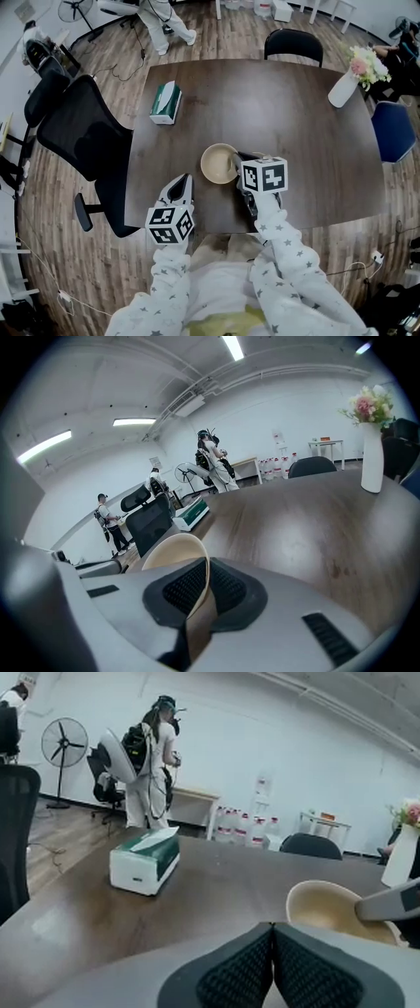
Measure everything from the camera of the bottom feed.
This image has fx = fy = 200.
The estimated depth of the bowl @ (x=322, y=908) from the camera is 0.2 m.
The direct distance between the point at (x=313, y=766) and the bowl @ (x=322, y=908) works out to 3.6 m.
Looking through the camera, the point at (x=184, y=704) is about 2.9 m away.
Looking at the point at (x=413, y=848) and the point at (x=313, y=766), what sits nearer the lens is the point at (x=413, y=848).
Measured from the camera, the point at (x=101, y=787) is 2.7 m away.
distance from the point at (x=413, y=848) to the point at (x=103, y=682) is roughly 4.3 m
In camera coordinates, the point at (x=147, y=710) has a depth of 2.9 m.
